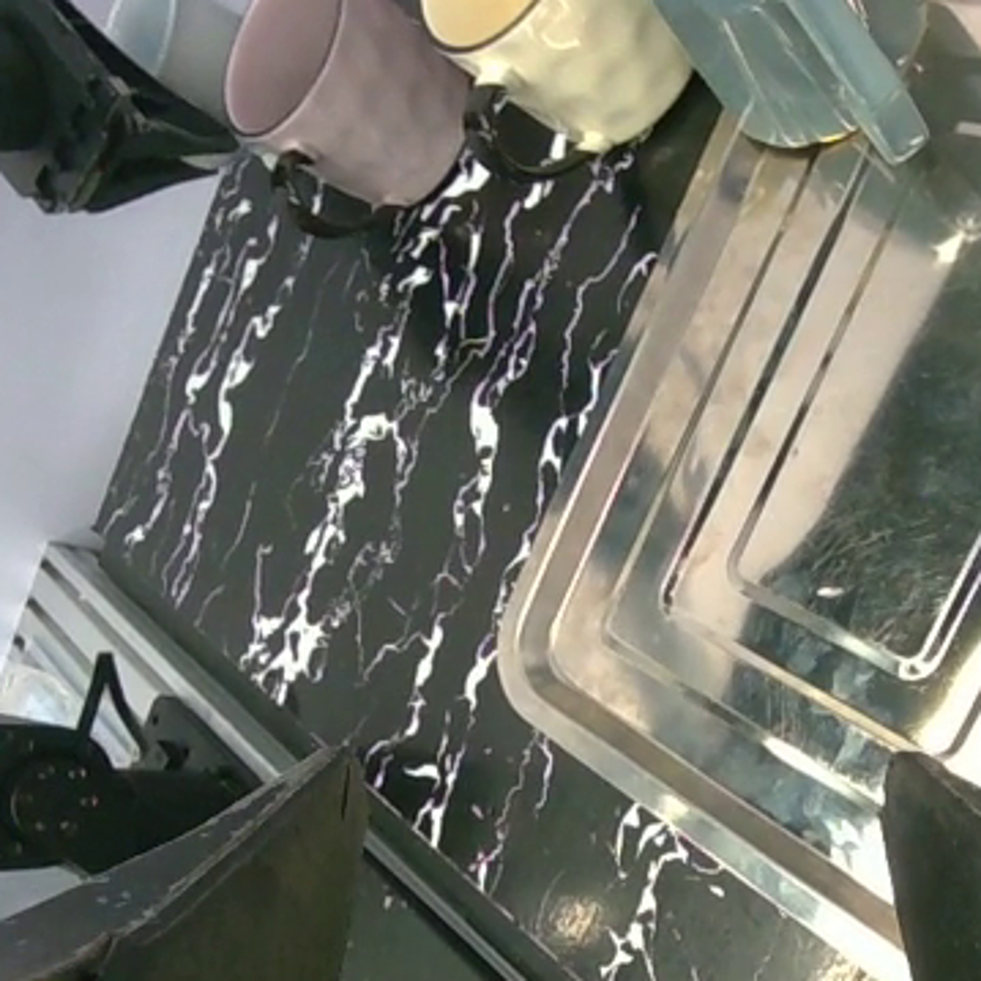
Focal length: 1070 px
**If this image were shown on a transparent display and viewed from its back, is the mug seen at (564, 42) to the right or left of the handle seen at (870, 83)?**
Right.

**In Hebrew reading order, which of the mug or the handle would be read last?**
The mug.

